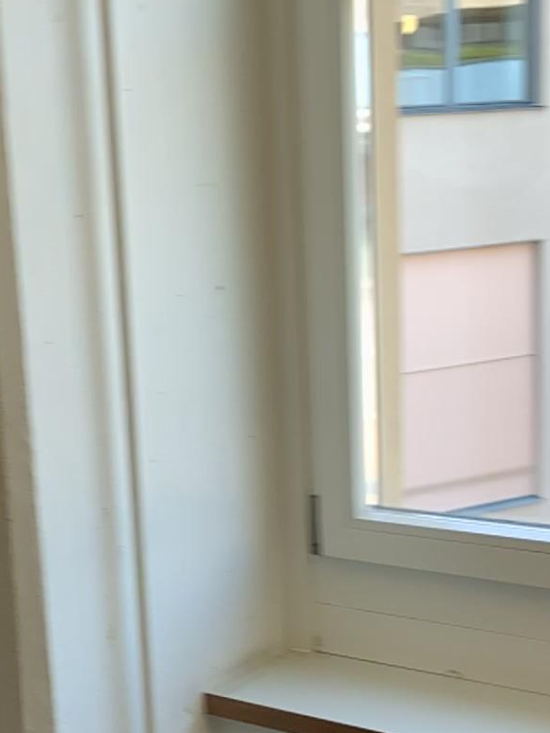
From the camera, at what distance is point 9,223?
1.70m

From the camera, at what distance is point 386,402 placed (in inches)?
89.7

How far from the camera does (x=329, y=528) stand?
217cm

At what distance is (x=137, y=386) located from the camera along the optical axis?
1861mm

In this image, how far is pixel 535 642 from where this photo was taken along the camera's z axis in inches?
79.7

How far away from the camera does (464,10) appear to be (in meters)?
2.45

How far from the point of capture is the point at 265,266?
2.07 meters

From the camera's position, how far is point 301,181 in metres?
2.07

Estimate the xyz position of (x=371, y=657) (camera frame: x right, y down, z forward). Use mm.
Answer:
(138, 415, 2143)

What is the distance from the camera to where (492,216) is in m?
2.53
